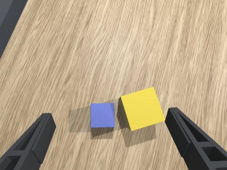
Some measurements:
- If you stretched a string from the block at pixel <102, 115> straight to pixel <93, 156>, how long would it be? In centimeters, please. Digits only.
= 8.2
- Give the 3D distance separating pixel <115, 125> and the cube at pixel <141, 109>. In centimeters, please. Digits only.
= 6.9
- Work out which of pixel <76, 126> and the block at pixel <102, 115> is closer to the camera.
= block at pixel <102, 115>
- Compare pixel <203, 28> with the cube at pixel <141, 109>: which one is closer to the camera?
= cube at pixel <141, 109>
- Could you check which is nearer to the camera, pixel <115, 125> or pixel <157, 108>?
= pixel <157, 108>
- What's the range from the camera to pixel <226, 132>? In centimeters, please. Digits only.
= 24.4
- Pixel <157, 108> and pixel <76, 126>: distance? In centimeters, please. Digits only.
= 14.5
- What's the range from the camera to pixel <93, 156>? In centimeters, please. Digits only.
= 23.1
